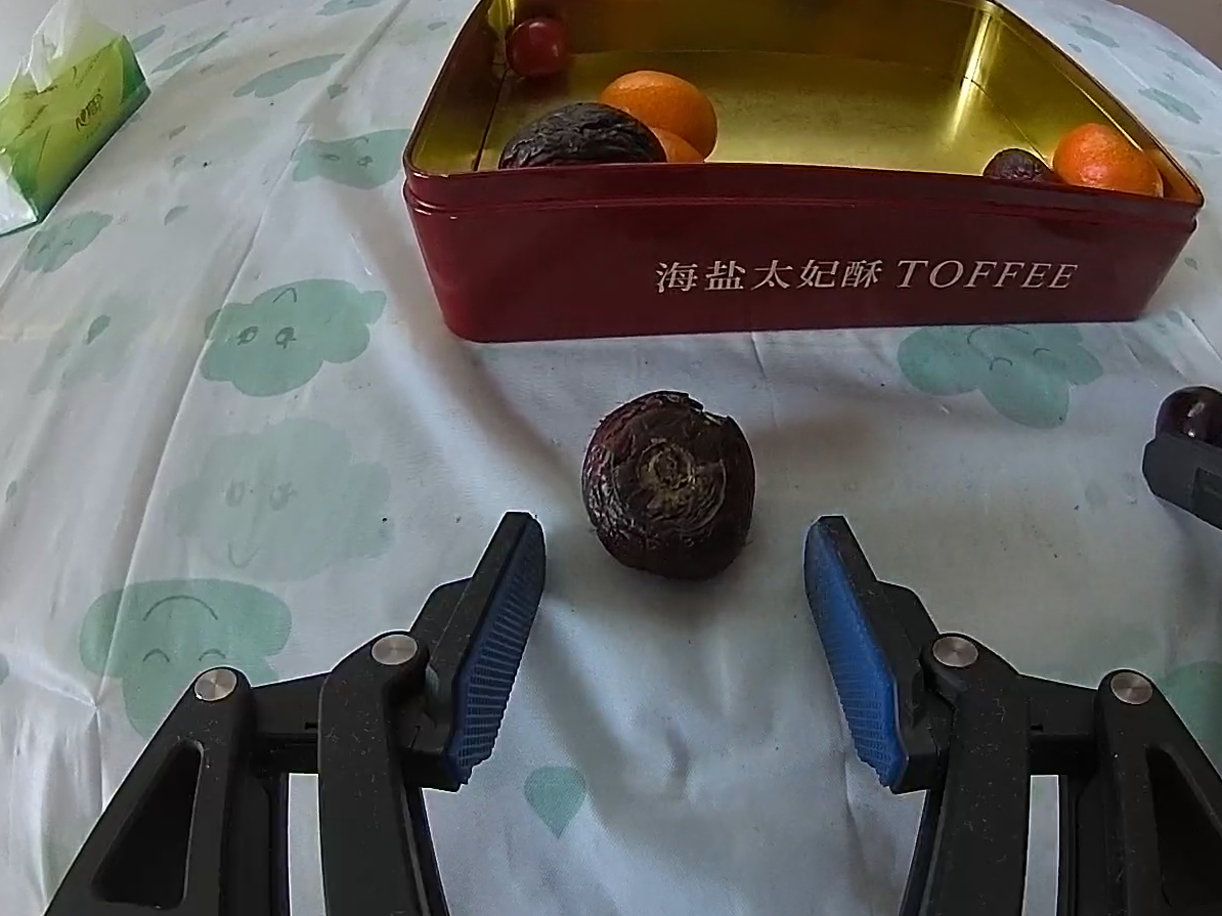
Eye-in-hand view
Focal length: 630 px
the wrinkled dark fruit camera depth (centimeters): 11.6
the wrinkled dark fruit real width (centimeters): 3.4
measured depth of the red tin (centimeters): 15.0
